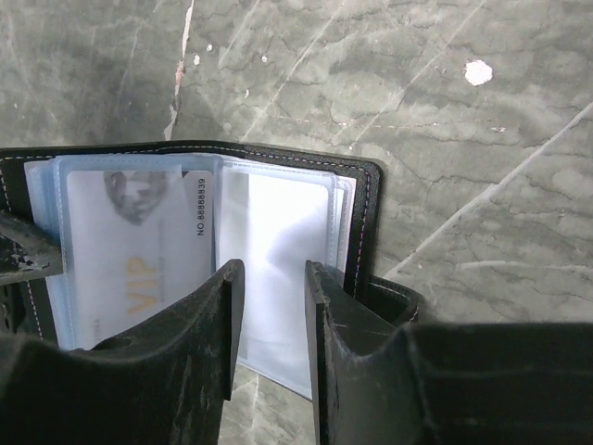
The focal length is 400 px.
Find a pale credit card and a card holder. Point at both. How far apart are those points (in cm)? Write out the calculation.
Pale credit card: pixel (139, 257), depth ≈ 16.4 cm
Card holder: pixel (373, 291), depth ≈ 14.6 cm
Gap across the image ≈ 9.3 cm
Depth gap = 16.4 − 14.6 = 1.8 cm
Straight-line distance = √(gap across the image² + depth gap²) = √(9.3² + 1.8²) = 9.5 cm
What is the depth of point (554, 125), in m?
0.106
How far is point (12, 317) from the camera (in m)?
0.329
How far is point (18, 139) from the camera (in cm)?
27.8
